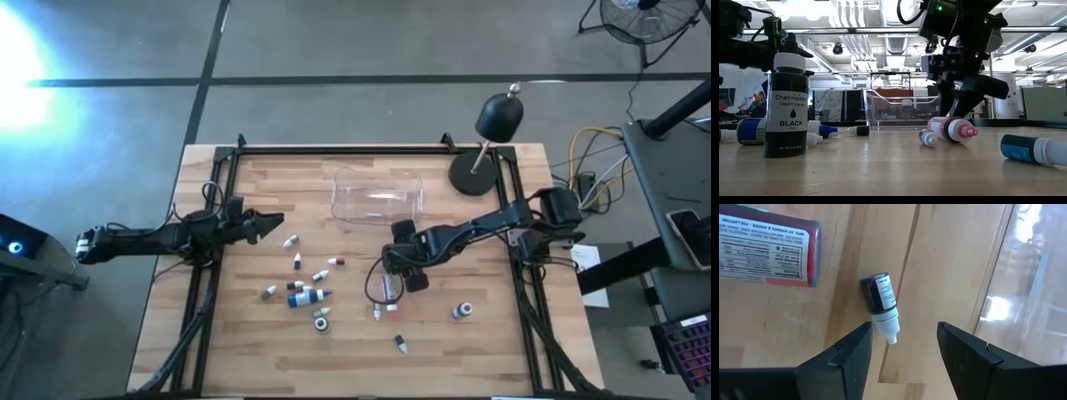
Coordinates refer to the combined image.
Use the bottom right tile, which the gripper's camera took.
What left-right shift would put the TCP in line with the small dark dropper bottle at (880, 306)? [meters]

left 0.018 metres

How far does the arm still need to advance before the fingertips are even with the small dark dropper bottle at (880, 306)? [meters]

about 0.007 metres

